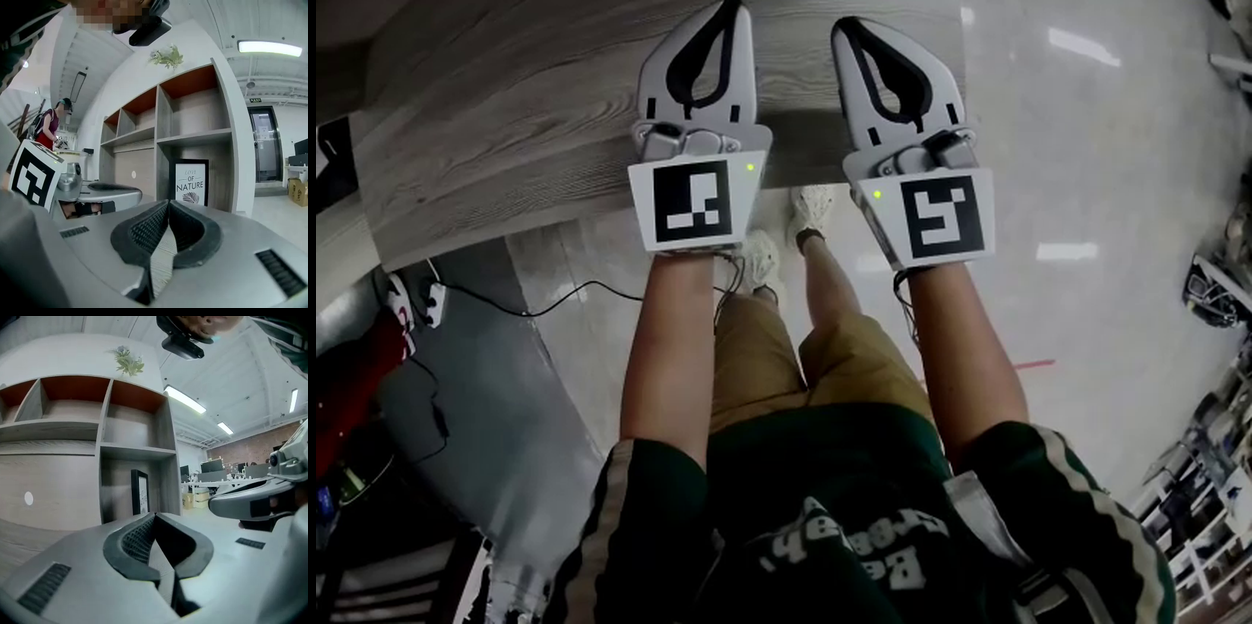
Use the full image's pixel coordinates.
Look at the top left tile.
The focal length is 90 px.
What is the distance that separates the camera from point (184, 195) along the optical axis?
27.6 centimetres

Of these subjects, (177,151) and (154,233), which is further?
(177,151)

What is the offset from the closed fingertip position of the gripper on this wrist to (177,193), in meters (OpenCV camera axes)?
(0.063, 0.072, 0.164)

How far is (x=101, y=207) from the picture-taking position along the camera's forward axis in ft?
0.35

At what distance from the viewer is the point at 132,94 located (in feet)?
2.74

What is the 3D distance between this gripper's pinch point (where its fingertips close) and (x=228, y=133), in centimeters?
25.4

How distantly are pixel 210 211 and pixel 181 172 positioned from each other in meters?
0.22

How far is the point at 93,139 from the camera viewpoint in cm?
145.7

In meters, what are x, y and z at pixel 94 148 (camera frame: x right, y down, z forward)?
(-0.963, -0.092, 1.372)

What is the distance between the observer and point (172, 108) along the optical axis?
0.49 meters

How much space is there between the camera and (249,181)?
0.25 metres

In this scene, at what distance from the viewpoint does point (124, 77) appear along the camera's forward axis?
108.9cm

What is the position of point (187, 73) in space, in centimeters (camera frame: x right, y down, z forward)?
(13.5, -35.8, 31.0)

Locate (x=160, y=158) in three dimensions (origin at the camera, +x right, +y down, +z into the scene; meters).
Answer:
(0.025, 0.016, 0.370)

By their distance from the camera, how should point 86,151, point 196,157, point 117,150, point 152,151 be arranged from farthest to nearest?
point 86,151
point 117,150
point 152,151
point 196,157

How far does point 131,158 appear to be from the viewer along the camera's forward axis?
2.279ft

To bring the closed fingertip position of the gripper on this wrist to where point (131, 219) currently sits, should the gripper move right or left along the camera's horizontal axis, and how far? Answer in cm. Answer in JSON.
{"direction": "left", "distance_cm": 2.7}

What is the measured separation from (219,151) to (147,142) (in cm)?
40.4

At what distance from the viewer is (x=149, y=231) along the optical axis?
0.07 meters

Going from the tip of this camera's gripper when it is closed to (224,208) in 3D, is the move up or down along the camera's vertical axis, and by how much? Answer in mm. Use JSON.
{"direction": "down", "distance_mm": 181}

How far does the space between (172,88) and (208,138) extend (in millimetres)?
334

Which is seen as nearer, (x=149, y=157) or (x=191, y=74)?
(x=191, y=74)

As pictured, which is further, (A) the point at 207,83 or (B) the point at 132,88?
(B) the point at 132,88

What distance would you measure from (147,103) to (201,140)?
17.09 inches

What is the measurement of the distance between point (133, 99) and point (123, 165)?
50.6 centimetres

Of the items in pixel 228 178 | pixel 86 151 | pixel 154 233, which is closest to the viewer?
pixel 154 233

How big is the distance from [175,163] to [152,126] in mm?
199
